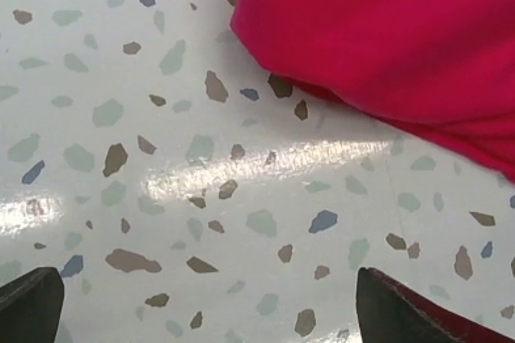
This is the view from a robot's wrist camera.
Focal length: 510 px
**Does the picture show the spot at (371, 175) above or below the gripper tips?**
above

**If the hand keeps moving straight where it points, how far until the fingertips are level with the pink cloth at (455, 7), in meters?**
0.172

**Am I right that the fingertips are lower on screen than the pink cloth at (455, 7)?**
yes

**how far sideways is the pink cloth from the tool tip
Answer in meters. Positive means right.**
+0.126

